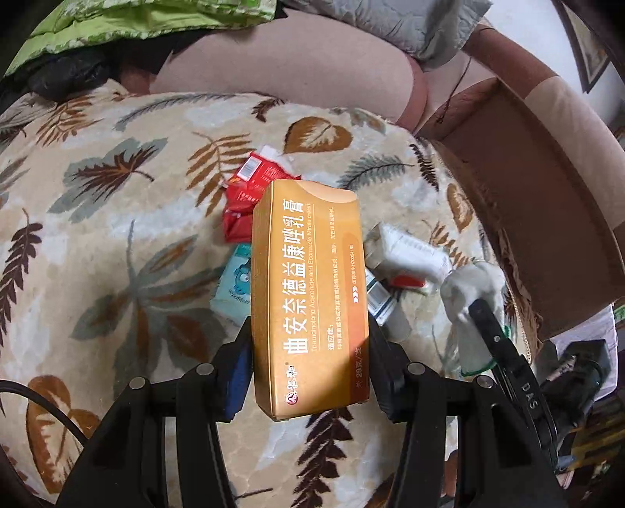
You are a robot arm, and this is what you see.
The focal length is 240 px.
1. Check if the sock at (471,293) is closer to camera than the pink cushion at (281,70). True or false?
True.
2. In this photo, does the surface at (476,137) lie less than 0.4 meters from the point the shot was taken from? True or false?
False.
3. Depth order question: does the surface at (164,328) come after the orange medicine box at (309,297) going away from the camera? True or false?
True.
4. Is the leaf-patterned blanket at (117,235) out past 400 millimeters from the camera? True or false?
False.
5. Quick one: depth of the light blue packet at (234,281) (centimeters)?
20.2 centimeters.
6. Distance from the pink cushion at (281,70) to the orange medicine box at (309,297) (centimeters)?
49.3 centimeters.
